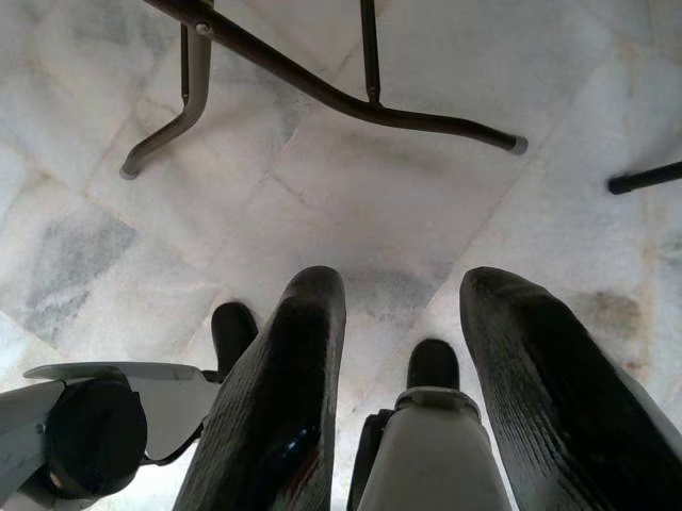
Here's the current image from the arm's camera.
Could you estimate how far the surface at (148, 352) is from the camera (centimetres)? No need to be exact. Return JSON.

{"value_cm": 70}

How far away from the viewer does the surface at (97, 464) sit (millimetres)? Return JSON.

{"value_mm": 301}

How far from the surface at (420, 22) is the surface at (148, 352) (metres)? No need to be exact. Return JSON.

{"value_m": 0.69}

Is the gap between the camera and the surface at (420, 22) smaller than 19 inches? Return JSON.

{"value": false}

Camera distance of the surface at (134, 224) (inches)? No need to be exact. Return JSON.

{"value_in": 29}

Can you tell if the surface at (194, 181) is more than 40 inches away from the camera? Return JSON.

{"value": false}

